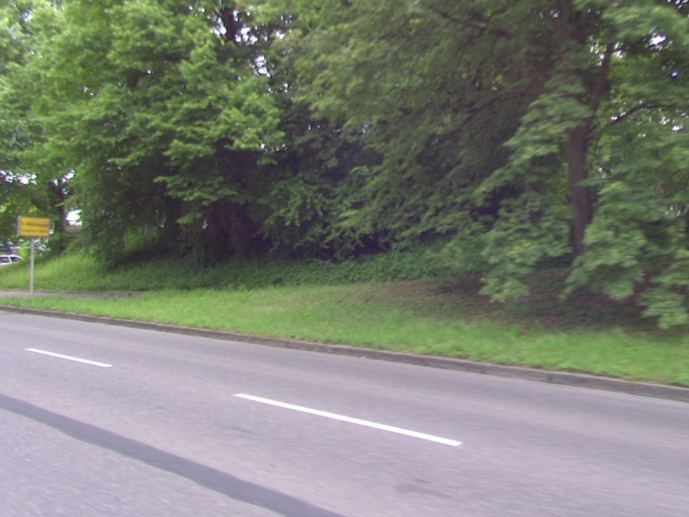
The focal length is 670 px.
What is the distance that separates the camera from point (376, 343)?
10.5 metres

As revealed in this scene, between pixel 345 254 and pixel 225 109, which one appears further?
pixel 345 254

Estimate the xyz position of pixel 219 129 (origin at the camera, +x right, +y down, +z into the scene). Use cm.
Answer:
(-359, -365, 1979)

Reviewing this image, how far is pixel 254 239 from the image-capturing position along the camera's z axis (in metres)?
28.8

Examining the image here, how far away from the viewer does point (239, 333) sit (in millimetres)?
13009

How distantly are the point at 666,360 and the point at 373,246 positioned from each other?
16719mm

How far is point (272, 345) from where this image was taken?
39.7ft

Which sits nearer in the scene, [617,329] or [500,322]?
[617,329]

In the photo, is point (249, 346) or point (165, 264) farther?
point (165, 264)

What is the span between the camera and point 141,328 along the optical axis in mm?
15441

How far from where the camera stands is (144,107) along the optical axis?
22575 millimetres

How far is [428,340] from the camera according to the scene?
10147mm

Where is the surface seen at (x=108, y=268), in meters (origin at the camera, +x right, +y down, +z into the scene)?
(-10.15, 0.42, 30.16)

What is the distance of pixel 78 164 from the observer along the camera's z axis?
23.2m

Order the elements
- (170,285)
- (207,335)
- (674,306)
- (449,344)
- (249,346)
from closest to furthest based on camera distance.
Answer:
(449,344) < (674,306) < (249,346) < (207,335) < (170,285)

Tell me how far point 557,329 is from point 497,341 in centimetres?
167

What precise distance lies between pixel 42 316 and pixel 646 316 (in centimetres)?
1582

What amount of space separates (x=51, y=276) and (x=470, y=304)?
73.7ft

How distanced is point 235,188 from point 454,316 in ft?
36.2

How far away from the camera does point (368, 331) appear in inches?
445

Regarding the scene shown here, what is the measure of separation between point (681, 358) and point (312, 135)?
592 inches

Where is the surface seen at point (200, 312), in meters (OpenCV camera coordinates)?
(-3.32, 1.23, 16.11)

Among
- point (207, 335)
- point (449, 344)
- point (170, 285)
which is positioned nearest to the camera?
point (449, 344)
